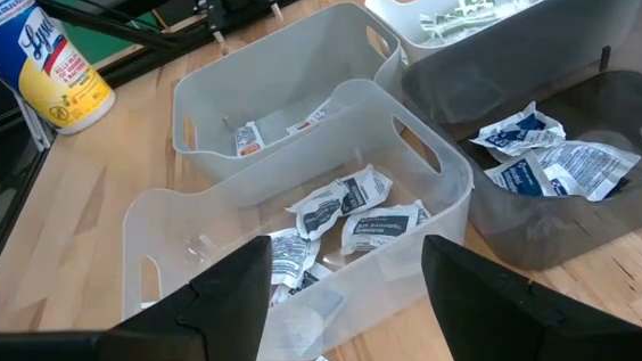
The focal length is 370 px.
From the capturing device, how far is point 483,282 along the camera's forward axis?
74 mm

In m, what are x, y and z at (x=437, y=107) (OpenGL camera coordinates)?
(0.087, 0.054, -0.277)

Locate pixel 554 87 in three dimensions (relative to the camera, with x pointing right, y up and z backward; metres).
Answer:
(0.187, 0.074, -0.294)

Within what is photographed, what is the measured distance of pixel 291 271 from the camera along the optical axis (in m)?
0.24

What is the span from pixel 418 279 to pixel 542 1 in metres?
0.20

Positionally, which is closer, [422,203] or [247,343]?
[247,343]

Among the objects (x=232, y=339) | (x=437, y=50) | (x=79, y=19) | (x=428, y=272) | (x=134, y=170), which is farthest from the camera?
(x=79, y=19)

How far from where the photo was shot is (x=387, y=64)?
0.899 ft

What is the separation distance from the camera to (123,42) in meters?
0.73

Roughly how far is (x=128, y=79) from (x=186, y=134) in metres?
0.39

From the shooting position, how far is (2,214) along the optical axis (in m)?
0.47

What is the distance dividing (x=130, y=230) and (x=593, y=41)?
1.180 ft

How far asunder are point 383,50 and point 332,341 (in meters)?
0.26

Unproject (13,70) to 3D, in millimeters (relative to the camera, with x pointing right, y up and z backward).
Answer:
(-416, 149, -496)

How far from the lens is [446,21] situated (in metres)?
0.38

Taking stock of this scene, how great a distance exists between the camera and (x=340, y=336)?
0.691ft

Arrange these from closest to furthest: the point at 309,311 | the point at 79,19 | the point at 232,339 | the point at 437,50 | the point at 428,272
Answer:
1. the point at 232,339
2. the point at 428,272
3. the point at 309,311
4. the point at 437,50
5. the point at 79,19

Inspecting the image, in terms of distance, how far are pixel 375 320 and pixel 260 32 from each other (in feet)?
1.69

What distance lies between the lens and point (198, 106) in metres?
0.38

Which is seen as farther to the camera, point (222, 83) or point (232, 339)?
point (222, 83)

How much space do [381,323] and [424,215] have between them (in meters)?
0.07

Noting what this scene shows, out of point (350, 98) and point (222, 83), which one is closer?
point (350, 98)

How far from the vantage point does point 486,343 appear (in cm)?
7.3
